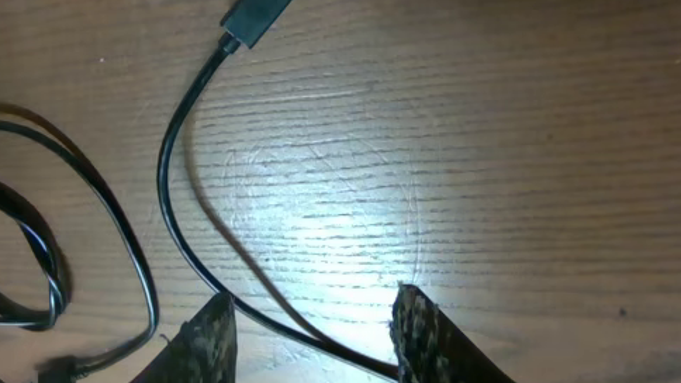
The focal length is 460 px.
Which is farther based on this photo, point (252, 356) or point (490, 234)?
point (252, 356)

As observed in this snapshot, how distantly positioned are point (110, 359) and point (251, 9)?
0.20 metres

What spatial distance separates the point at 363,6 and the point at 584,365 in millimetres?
184

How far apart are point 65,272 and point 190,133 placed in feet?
0.36

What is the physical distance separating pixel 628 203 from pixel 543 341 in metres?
0.07

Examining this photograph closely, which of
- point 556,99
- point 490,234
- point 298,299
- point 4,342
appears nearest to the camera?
point 556,99

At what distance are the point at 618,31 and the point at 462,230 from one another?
0.09 metres

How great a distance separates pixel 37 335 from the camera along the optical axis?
248mm

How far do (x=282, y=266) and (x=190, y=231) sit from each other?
0.05 meters

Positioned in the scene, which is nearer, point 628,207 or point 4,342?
point 628,207

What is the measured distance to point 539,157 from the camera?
0.589 feet

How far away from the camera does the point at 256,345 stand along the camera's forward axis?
232 millimetres

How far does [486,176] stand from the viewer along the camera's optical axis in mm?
185

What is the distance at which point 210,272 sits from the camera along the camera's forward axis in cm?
21.7

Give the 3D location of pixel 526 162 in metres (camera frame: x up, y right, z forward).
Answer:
(0.011, 0.071, 0.181)

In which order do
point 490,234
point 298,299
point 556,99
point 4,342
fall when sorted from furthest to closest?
point 4,342
point 298,299
point 490,234
point 556,99

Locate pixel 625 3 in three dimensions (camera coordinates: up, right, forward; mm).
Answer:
(63, 95, 156)

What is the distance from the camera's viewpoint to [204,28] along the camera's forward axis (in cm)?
17.1

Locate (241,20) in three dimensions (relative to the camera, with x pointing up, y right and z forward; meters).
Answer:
(0.064, -0.037, 0.165)

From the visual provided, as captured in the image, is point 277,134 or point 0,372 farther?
point 0,372

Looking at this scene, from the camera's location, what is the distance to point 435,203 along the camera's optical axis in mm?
191

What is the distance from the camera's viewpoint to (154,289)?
22.5 centimetres

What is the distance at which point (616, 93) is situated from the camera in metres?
0.17
